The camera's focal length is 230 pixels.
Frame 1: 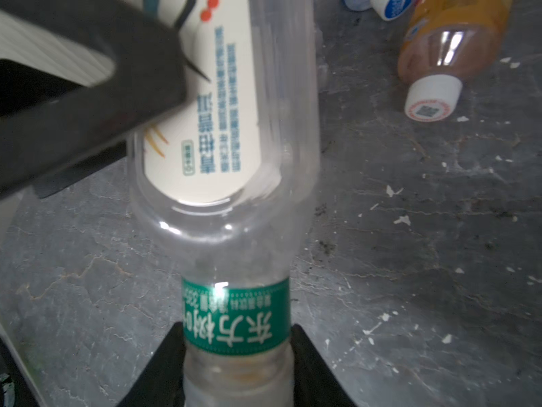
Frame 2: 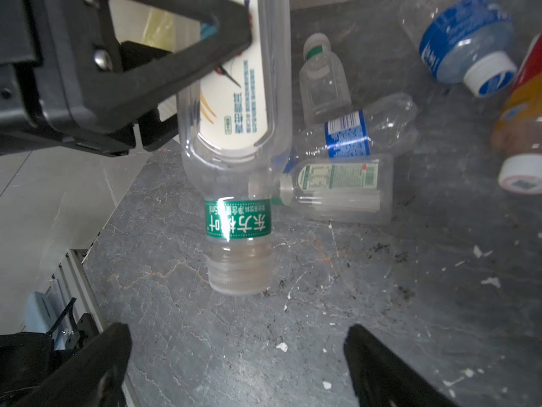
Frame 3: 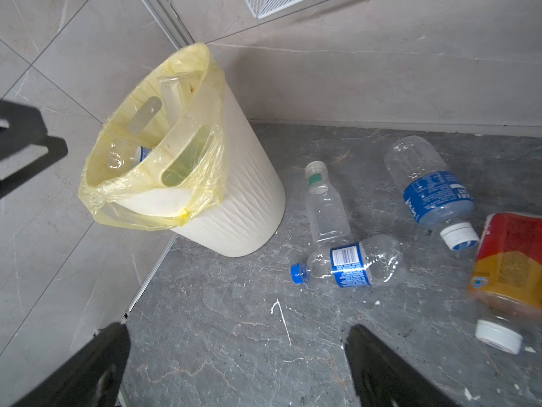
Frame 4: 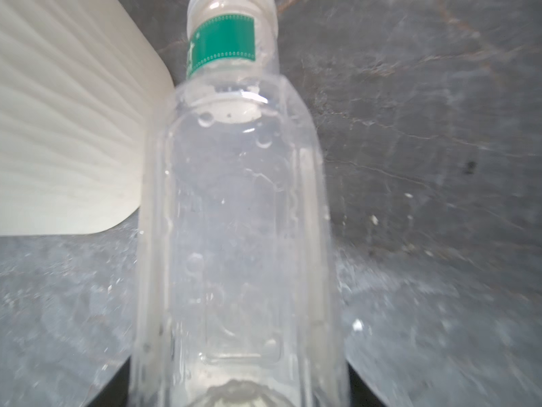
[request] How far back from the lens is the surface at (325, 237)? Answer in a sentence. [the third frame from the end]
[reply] The surface at (325, 237) appears at a camera distance of 0.291 m.
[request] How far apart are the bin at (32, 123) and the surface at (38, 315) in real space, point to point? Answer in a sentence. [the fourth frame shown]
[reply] Measured point to point, the bin at (32, 123) and the surface at (38, 315) are 0.245 m apart.
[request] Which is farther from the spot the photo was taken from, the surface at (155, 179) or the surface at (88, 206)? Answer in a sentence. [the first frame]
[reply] Checking the surface at (155, 179) against the surface at (88, 206), the farther from the camera turns out to be the surface at (88, 206).
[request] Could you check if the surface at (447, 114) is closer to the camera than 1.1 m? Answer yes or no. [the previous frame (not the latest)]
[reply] Yes.
